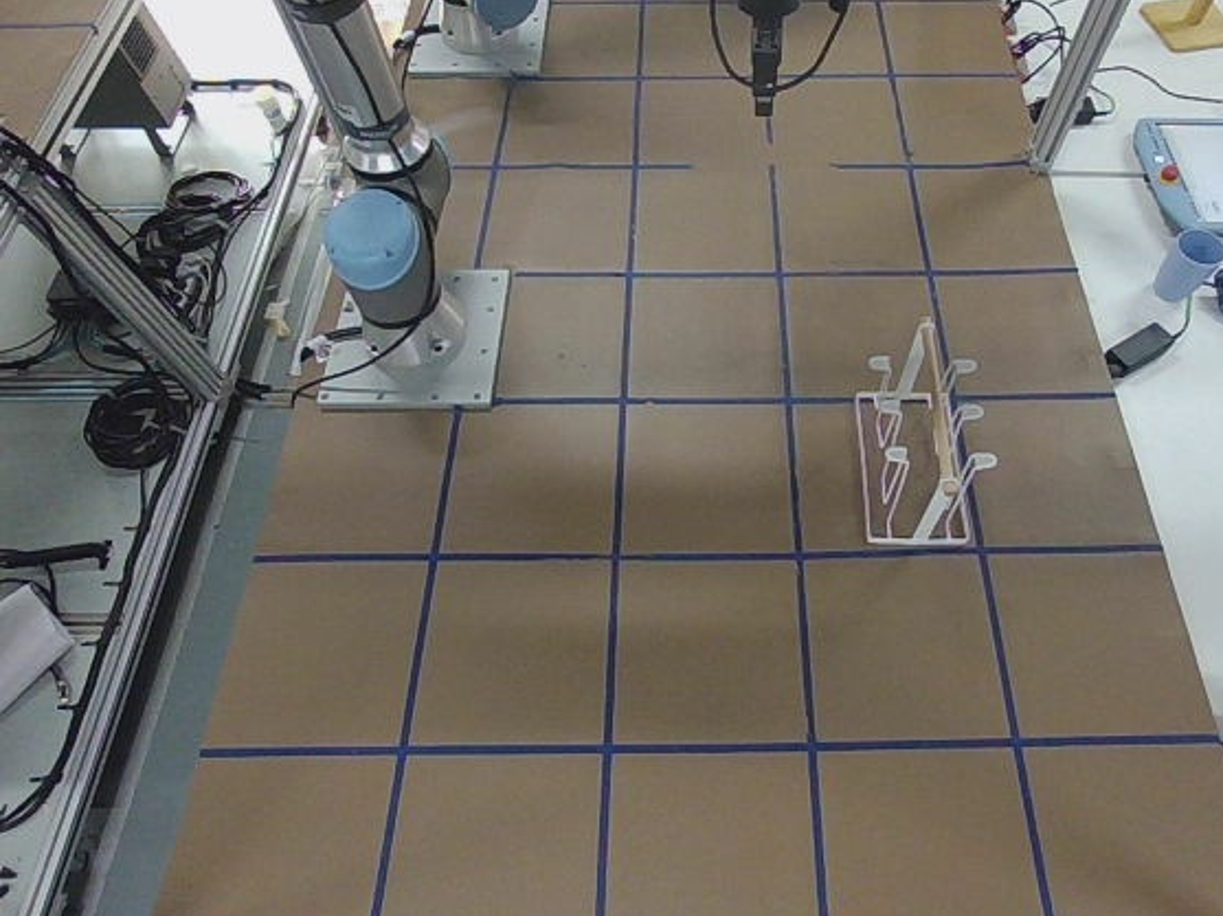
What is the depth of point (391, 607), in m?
1.03
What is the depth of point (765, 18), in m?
0.87
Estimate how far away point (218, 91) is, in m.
2.50
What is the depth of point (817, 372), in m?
1.20
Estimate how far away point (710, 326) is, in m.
1.25
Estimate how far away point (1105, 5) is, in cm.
115.0
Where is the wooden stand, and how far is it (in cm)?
(1182, 25), 171.1 cm
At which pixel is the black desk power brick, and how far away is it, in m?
(1145, 343), 1.292 m
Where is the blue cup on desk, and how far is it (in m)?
(1193, 253), 1.301 m
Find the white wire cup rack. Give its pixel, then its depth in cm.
(916, 477), 111.5 cm
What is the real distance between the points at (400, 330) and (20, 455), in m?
1.38
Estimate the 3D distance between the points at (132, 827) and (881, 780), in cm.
158.0
